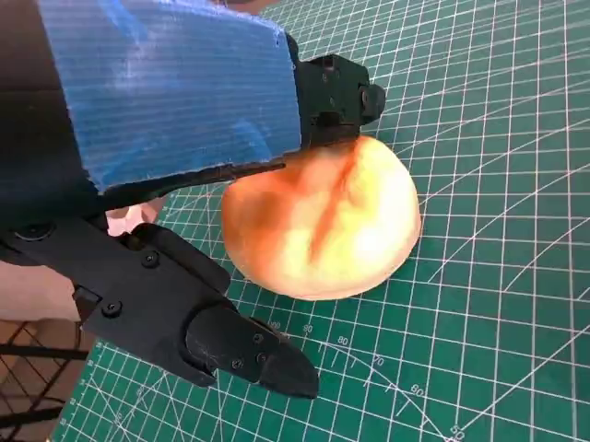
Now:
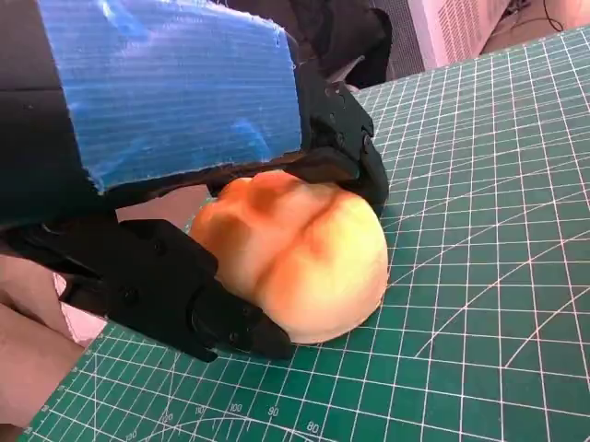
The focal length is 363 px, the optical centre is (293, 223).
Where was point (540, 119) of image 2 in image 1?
[568, 21]
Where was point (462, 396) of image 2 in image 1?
[466, 315]
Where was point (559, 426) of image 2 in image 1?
[541, 337]
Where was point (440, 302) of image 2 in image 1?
[450, 232]
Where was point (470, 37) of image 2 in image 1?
out of view
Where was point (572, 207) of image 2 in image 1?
[584, 135]
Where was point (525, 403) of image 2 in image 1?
[518, 320]
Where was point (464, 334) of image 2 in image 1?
[471, 262]
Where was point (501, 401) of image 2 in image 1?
[499, 319]
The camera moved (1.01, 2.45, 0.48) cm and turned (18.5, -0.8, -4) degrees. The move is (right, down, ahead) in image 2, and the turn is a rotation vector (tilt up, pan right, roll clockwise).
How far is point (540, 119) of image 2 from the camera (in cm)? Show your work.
In image 1: (568, 21)
Lens distortion: small
With the camera's turn undone = (568, 21) rotated by (-18.5, 0.8, 4) degrees = (555, 171)
Shift in y = 171 - 119 = 52 px
Pixels from centre = 171 - 223 = -52 px
Depth = (focal length · move down - pixels from centre · move ahead) / shift = (363 · 2.45 - (-52) · 0.48) / 52 = (889.35 - (-24.96)) / 52 = 914.31 / 52 = 17.6 cm
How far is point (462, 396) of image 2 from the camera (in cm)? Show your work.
In image 1: (466, 315)
Lens distortion: small
With the camera's turn undone = (466, 315) rotated by (-18.5, 0.8, 4) degrees = (488, 473)
Shift in y = 473 - 396 = 77 px
Pixels from centre = 473 - 223 = 250 px
Depth = (focal length · move down - pixels from centre · move ahead) / shift = (363 · 2.45 - 250 · 0.48) / 77 = (889.35 - 120) / 77 = 769.35 / 77 = 10.0 cm
